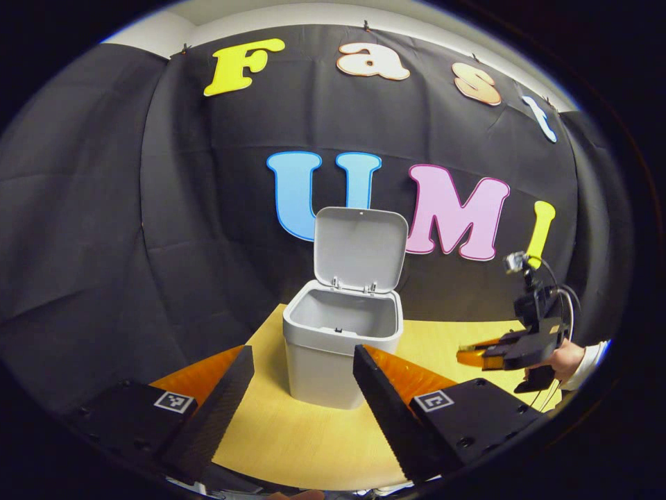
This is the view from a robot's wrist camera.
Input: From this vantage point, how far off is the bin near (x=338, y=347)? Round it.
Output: 0.33 metres
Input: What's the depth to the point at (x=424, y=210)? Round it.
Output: 0.64 metres
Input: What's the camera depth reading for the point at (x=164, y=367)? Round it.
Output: 0.58 metres
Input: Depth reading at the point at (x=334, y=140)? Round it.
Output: 0.59 metres
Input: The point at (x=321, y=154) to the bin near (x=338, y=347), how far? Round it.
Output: 0.57 metres
